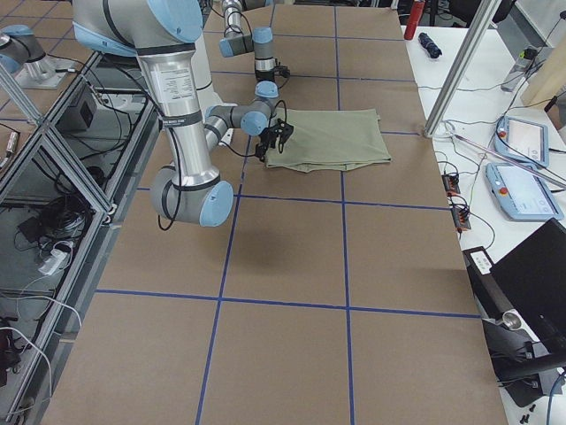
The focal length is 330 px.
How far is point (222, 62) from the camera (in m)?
1.77
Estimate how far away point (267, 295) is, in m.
1.03
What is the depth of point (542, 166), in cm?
145.5
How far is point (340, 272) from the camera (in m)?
1.07
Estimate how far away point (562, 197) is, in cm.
138.6
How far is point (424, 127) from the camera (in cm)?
143.2
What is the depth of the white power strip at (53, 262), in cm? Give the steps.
True size ~ 16.2 cm
Opposite edges: (45, 274), (61, 251)
Size in the image = sqrt((61 - 45)**2 + (274 - 251)**2) = 28 px
Distance from the camera = focal length * true size / size in the image = 330 * 16.2 / 28 = 190.9 cm
